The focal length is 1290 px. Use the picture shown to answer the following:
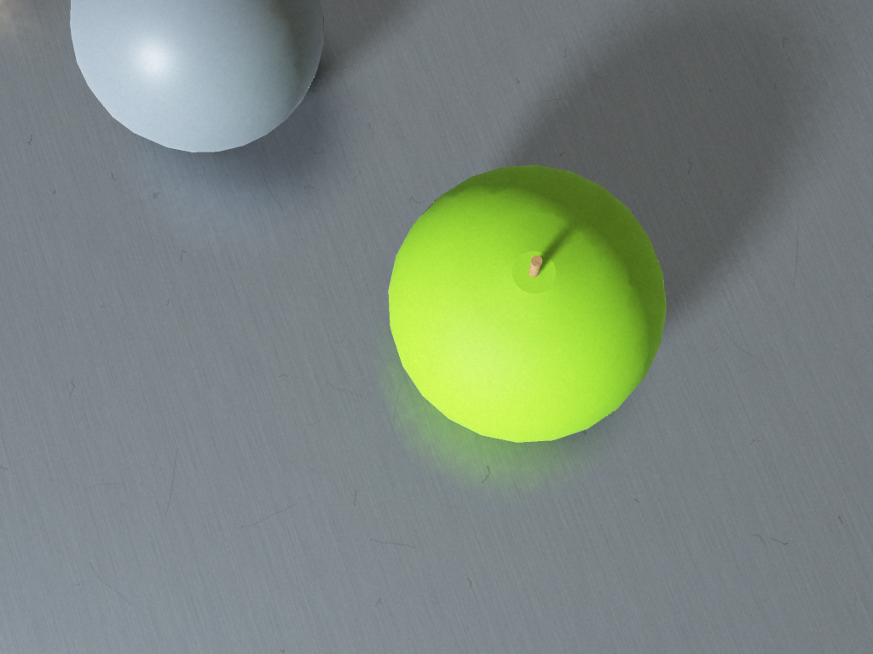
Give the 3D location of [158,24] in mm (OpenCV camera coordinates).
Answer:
(-68, -74, 315)

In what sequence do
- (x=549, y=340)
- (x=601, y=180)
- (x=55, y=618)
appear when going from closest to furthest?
(x=549, y=340), (x=55, y=618), (x=601, y=180)

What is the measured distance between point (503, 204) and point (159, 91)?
9.1cm

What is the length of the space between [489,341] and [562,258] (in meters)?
0.026

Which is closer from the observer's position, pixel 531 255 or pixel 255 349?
pixel 531 255

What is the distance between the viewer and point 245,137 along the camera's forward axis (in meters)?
0.343

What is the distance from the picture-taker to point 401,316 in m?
0.316

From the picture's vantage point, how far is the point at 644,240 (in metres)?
0.317

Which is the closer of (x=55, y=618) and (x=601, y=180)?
(x=55, y=618)

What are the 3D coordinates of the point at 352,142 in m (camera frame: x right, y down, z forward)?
(-0.024, -0.054, 0.375)

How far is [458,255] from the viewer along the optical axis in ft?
0.998

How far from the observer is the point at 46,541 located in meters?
0.352

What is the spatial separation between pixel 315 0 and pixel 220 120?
4.1cm

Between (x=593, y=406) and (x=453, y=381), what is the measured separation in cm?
3.4

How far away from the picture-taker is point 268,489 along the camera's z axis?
354 millimetres

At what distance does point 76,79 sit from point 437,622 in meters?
0.188

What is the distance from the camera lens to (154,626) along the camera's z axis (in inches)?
13.66

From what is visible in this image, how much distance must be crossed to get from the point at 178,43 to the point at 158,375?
96mm

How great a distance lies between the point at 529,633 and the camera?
345mm

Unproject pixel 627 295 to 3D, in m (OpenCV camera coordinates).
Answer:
(0.045, -0.007, 0.304)

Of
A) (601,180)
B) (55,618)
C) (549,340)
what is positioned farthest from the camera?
(601,180)

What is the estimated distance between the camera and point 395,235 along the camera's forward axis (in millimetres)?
369
